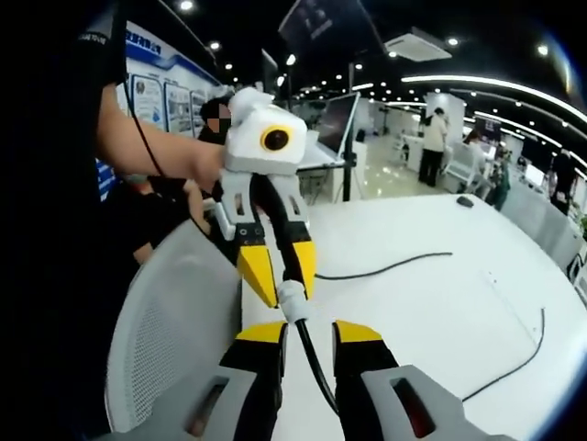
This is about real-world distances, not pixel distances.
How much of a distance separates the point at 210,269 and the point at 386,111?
19.999 feet

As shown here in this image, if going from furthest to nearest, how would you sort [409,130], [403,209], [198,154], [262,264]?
1. [409,130]
2. [403,209]
3. [198,154]
4. [262,264]

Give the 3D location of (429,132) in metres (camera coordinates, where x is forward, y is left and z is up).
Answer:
(2.496, -2.190, 1.630)

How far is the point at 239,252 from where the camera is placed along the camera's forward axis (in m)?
0.139

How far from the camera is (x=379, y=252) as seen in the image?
1.482ft

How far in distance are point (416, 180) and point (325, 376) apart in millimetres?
3810

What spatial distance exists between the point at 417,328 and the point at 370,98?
5.934 metres

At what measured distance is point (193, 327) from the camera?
23.8 centimetres

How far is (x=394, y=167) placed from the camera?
12.312 feet

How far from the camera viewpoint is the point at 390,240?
1.607 ft

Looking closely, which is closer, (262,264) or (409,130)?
(262,264)

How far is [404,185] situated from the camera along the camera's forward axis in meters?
2.941

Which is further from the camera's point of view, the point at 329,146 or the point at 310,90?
the point at 310,90

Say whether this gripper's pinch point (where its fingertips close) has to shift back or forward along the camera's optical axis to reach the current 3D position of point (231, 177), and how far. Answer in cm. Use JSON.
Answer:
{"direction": "forward", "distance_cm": 4.5}

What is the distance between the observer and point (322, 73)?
3533 millimetres

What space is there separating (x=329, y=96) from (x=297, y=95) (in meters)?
0.861

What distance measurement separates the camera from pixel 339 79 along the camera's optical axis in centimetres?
368.2

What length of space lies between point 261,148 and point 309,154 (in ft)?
2.011

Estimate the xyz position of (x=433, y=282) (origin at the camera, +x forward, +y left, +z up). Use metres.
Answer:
(0.349, -0.294, -0.121)

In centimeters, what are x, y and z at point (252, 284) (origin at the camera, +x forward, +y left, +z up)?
(13.9, 3.7, -4.2)

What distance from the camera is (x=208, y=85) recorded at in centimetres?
222.6

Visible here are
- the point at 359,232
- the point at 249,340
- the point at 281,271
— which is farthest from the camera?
the point at 359,232

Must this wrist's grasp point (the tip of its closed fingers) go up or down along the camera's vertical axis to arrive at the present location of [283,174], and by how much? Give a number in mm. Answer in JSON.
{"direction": "up", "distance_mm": 118}

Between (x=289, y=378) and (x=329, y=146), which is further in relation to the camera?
(x=329, y=146)

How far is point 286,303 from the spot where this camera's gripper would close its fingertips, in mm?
17

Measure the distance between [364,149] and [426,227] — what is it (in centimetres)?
167.0

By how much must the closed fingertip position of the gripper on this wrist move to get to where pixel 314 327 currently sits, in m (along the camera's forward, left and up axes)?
(0.168, -0.017, -0.103)
